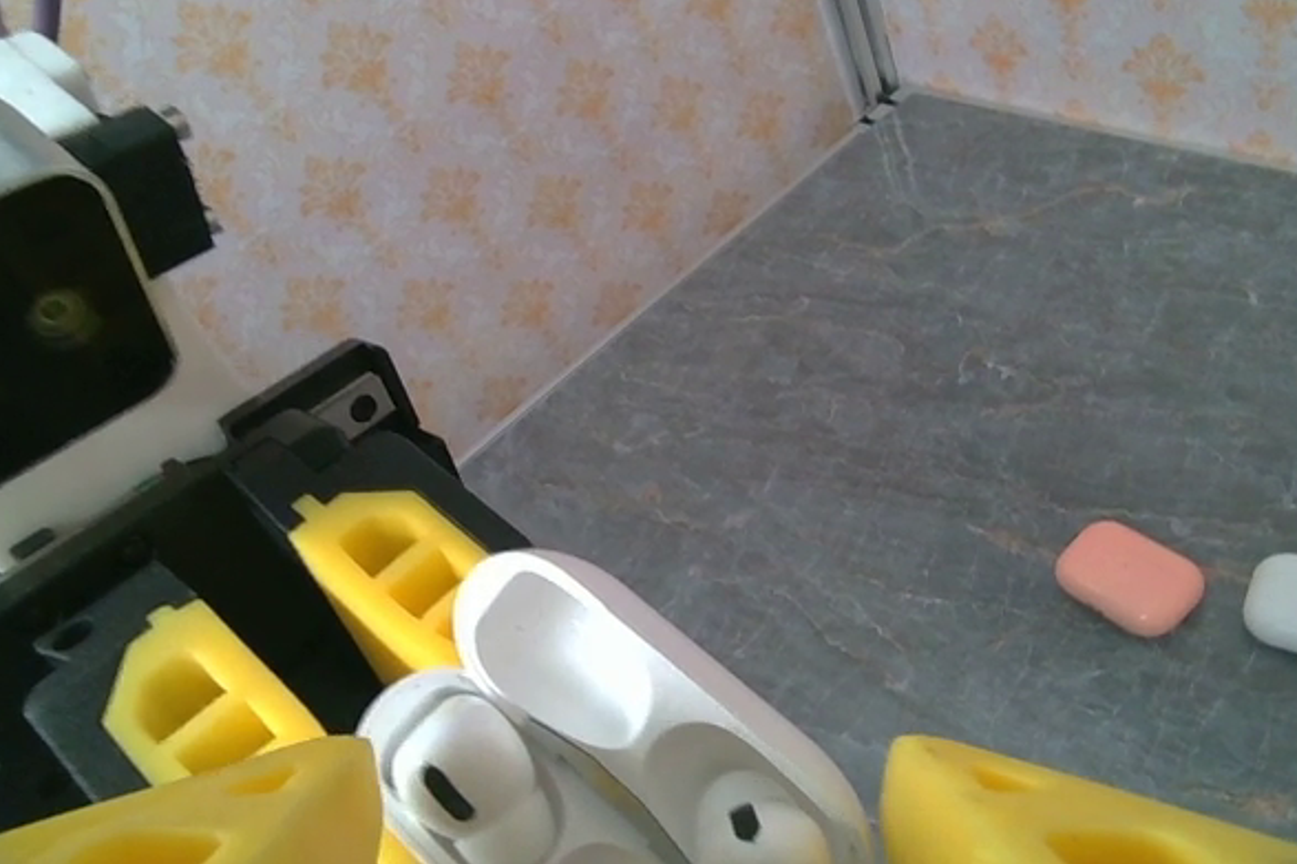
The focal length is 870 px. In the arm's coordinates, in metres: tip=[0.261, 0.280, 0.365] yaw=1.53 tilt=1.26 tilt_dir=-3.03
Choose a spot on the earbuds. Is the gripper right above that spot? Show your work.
Earbuds: pixel (460, 778)
Going straight down, the gripper lands at: (663, 803)
Gap right in the picture ≈ -0.019 m
Gap up in the picture ≈ 0.001 m
Picture right, in the arm's axes = (cos(yaw), sin(yaw)) = (cos(1.53), sin(1.53)) = (0.041, 0.999)
Picture up, in the arm's axes = (-sin(yaw), cos(yaw)) = (-0.999, 0.041)
Move = gap right * picture right + gap up * picture up = -0.019 * (0.041, 0.999) + 0.001 * (-0.999, 0.041) = (-0.002, -0.019) m
Goal = tip + move = (0.261, 0.280) + (-0.002, -0.019) = (0.259, 0.261) m
Distance to move = sqrt((-0.002)^2 + (-0.019)^2) = 0.019 m
Lined up (within 0.02 m)? 0.019 < 0.02, so yes
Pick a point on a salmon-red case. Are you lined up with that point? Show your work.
Salmon-red case: pixel (1130, 577)
Going straight down, the gripper lands at: (663, 803)
Gap right in the picture ≈ 0.110 m
Gap up in the picture ≈ 0.203 m
Picture right, in the arm's axes = (cos(yaw), sin(yaw)) = (cos(1.53), sin(1.53)) = (0.041, 0.999)
Picture up, in the arm's axes = (-sin(yaw), cos(yaw)) = (-0.999, 0.041)
Move = gap right * picture right + gap up * picture up = 0.110 * (0.041, 0.999) + 0.203 * (-0.999, 0.041) = (-0.198, 0.118) m
Goal = tip + move = (0.261, 0.280) + (-0.198, 0.118) = (0.063, 0.398) m
Distance to move = sqrt((-0.198)^2 + 0.118^2) = 0.230 m
Lined up (within 0.02 m)? 0.230 >= 0.02, so no
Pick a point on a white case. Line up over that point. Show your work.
White case: pixel (1291, 602)
Going straight down, the gripper lands at: (663, 803)
Gap right in the picture ≈ 0.163 m
Gap up in the picture ≈ 0.173 m
Picture right, in the arm's axes = (cos(yaw), sin(yaw)) = (cos(1.53), sin(1.53)) = (0.041, 0.999)
Picture up, in the arm's axes = (-sin(yaw), cos(yaw)) = (-0.999, 0.041)
Move = gap right * picture right + gap up * picture up = 0.163 * (0.041, 0.999) + 0.173 * (-0.999, 0.041) = (-0.166, 0.170) m
Goal = tip + move = (0.261, 0.280) + (-0.166, 0.170) = (0.095, 0.450) m
Distance to move = sqrt((-0.166)^2 + 0.170^2) = 0.238 m
Already lined up (within 0.02 m)? 0.238 >= 0.02, so no
